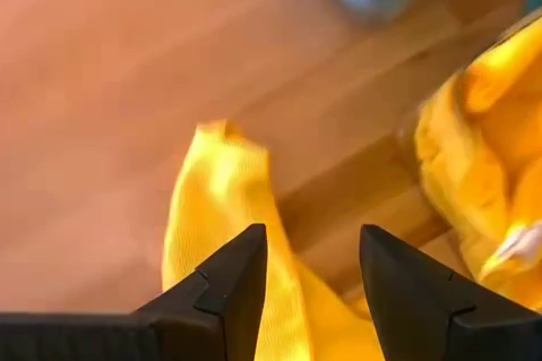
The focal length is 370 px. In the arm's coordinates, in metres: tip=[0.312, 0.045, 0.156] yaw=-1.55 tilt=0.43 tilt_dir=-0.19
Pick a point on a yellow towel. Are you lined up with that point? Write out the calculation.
Yellow towel: at (528, 137)
Spot straight below the gripper: (279, 221)
Offset right in the picture ~ 0.119 m
Offset up in the picture ~ 0.046 m
Picture right, in the arm's axes = (cos(yaw), sin(yaw)) = (cos(-1.55), sin(-1.55)) = (0.021, -1.000)
Picture up, in the arm's axes = (-sin(yaw), cos(yaw)) = (1.000, 0.021)
Move = offset right * picture right + offset up * picture up = 0.119 * (0.021, -1.000) + 0.046 * (1.000, 0.021) = (0.048, -0.118) m
Goal = tip + move = (0.312, 0.045) + (0.048, -0.118) = (0.360, -0.073) m
Distance to move = sqrt(0.048**2 + (-0.118)**2) = 0.127 m
Lined up (within 0.02 m)? 0.127 >= 0.02, so no
